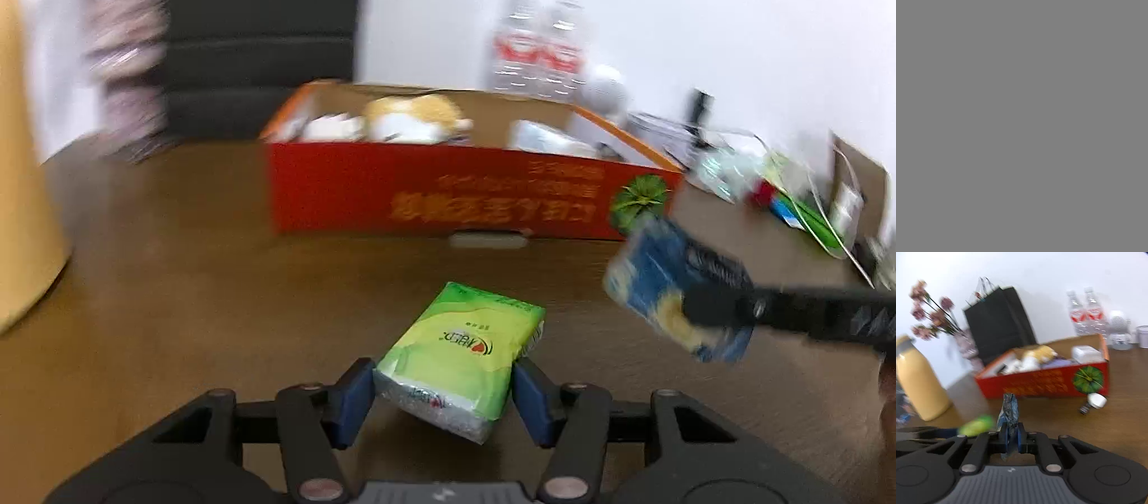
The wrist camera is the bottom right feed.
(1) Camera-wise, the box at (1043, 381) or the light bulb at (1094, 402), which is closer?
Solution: the light bulb
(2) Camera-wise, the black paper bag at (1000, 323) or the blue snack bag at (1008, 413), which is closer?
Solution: the blue snack bag
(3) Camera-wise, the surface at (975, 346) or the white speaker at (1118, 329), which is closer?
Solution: the white speaker at (1118, 329)
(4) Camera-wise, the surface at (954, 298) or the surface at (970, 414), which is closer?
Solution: the surface at (970, 414)
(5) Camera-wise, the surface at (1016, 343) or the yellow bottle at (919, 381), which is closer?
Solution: the yellow bottle at (919, 381)
